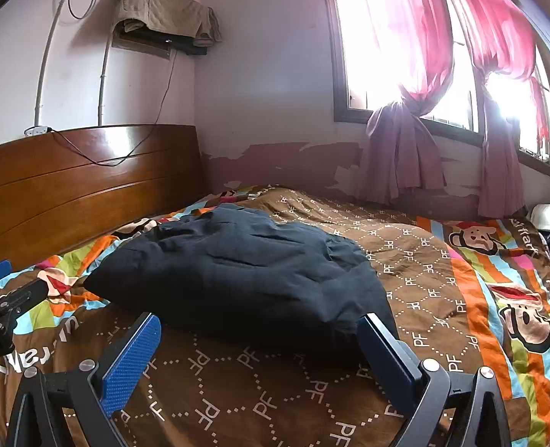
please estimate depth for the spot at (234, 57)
Roughly 122.0 cm from the viewpoint.

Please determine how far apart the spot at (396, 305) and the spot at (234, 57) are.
They're about 155.5 cm apart.

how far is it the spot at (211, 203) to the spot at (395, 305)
roughly 90.7 cm

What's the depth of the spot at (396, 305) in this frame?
37.6 cm from the camera.

